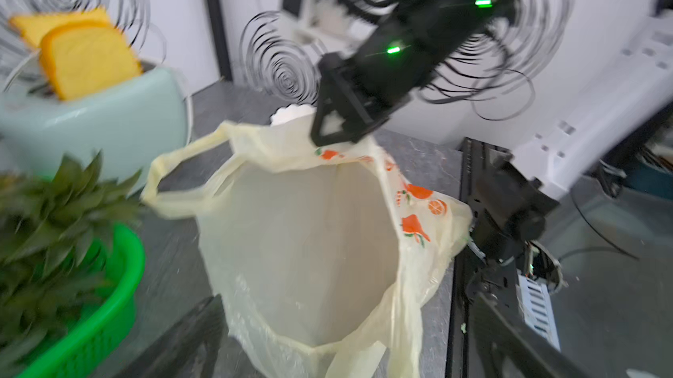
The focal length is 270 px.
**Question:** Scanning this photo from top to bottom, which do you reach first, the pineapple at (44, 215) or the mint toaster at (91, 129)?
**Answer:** the mint toaster

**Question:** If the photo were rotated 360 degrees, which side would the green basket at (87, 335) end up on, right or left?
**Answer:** left

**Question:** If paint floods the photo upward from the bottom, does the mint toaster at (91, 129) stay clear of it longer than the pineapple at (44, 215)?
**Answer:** yes

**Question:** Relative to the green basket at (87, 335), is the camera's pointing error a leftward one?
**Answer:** no

